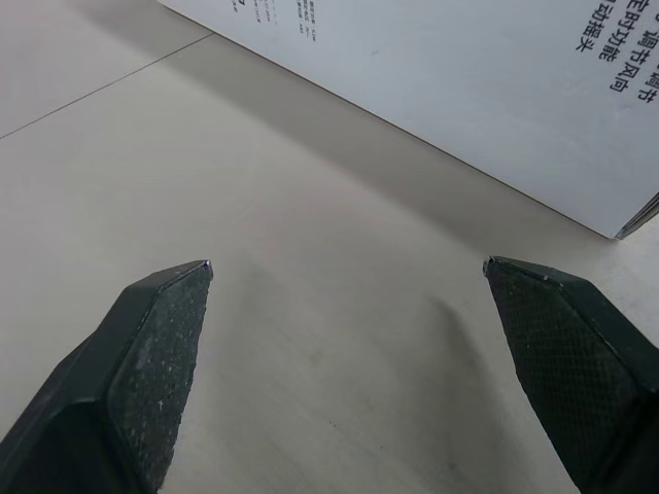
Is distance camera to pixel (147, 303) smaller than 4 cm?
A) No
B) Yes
A

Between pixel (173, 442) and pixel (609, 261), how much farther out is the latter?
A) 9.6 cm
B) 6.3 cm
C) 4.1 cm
C

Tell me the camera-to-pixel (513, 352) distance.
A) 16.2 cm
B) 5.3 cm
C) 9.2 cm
C

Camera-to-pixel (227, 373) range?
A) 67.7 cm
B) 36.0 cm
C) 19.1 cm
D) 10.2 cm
D

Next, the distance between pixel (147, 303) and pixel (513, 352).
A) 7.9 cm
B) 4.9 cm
A

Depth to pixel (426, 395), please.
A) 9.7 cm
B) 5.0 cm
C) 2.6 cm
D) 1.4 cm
A

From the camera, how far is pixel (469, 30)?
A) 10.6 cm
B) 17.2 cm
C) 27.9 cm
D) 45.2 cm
A

